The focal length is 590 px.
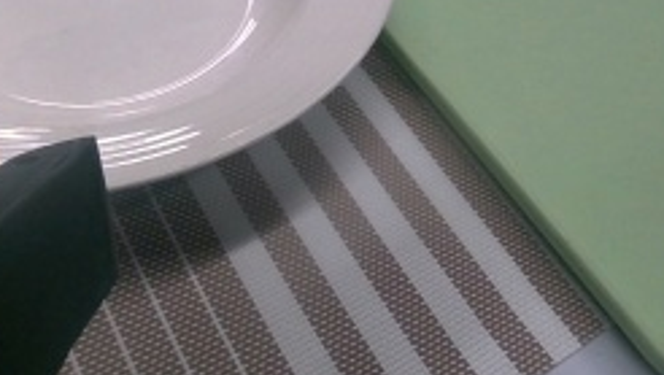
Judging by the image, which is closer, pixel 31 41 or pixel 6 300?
pixel 6 300

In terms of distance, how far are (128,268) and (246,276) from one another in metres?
0.035

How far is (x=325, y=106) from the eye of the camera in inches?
8.53

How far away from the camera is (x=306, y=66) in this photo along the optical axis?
183 millimetres

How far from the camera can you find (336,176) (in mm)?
200

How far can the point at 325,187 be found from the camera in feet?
0.649

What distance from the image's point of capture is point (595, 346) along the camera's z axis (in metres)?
0.176

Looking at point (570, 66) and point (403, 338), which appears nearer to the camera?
point (403, 338)

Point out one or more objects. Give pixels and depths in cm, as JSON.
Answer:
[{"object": "tray", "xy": [622, 52], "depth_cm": 24.3}, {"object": "placemat", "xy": [300, 295], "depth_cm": 17.7}, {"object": "plate", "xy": [82, 12], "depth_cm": 22.3}]

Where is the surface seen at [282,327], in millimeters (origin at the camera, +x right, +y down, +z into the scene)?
(-14, 41, 171)

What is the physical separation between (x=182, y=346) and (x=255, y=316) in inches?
0.86

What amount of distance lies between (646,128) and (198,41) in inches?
6.83

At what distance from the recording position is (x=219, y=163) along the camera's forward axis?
0.200 meters

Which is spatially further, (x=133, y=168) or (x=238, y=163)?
(x=238, y=163)

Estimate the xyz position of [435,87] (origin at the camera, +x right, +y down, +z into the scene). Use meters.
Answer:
(0.038, -0.036, 0.214)

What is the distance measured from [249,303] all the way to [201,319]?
1.5 centimetres

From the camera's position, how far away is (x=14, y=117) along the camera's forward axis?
0.193 metres

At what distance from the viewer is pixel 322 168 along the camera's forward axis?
20.2cm
